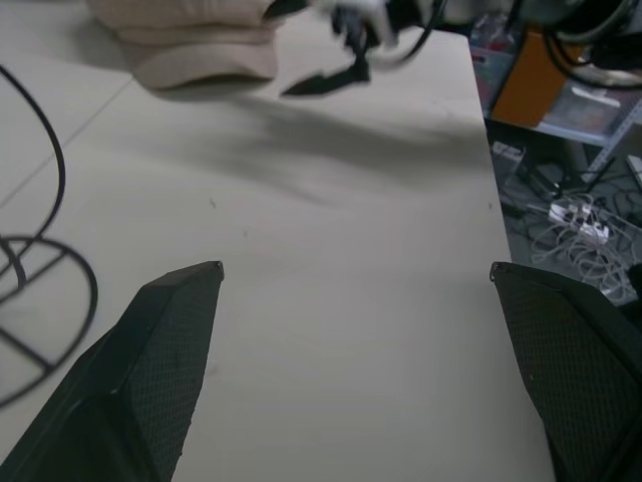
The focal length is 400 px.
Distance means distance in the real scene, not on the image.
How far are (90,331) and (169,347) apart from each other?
0.676 feet

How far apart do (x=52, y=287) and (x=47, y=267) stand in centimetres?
1.8

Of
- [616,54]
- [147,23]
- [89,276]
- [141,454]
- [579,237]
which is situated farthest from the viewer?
[579,237]

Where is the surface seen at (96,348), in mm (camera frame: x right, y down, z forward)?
(-37, 17, 64)

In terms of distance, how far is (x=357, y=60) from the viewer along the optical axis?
320 mm

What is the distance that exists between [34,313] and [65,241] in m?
0.06

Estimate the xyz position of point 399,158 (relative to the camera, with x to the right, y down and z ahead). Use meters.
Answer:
(0.076, -0.082, 0.384)

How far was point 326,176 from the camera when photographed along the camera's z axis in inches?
13.97

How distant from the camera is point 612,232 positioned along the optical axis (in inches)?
49.26

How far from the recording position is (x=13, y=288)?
9.84 inches

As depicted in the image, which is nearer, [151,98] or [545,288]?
[545,288]

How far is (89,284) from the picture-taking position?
0.26 m

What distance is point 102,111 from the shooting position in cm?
38.3

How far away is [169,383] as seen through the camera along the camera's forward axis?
0.07m

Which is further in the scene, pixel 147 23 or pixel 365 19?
pixel 147 23

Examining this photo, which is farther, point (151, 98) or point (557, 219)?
point (557, 219)

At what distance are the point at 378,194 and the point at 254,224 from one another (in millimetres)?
112

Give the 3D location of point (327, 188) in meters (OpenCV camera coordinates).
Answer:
(0.006, -0.047, 0.344)

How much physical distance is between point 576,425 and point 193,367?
73mm

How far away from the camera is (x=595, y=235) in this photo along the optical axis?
1215 millimetres

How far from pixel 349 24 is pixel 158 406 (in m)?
0.31

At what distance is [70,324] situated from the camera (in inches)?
9.45

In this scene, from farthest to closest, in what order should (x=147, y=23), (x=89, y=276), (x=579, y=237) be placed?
(x=579, y=237) > (x=147, y=23) > (x=89, y=276)
